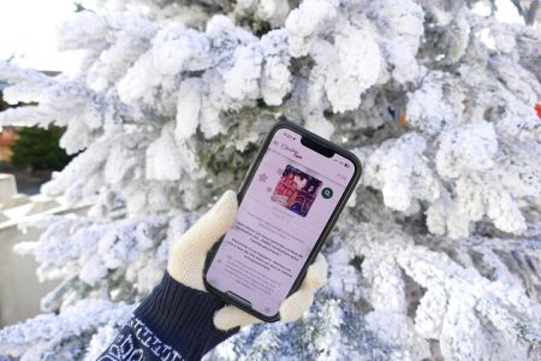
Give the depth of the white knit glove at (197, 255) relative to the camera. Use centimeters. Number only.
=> 48.5
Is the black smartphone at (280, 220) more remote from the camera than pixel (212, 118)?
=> no
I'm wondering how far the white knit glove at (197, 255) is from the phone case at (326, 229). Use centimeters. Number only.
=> 10.4
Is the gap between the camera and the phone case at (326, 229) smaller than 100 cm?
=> yes
